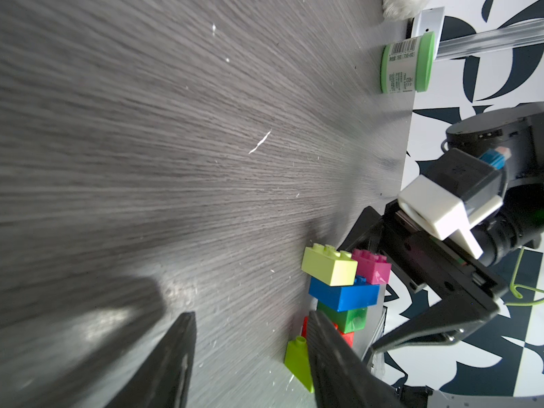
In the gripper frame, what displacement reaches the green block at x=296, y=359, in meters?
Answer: 0.043 meters to the right, 0.117 meters down, 0.053 meters forward
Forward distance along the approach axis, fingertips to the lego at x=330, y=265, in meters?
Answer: ~0.073 meters
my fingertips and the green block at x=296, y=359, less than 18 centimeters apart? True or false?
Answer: true
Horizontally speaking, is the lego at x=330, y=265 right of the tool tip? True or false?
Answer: true
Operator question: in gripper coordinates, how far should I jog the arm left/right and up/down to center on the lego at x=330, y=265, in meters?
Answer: 0.065 meters to the right, 0.037 meters down
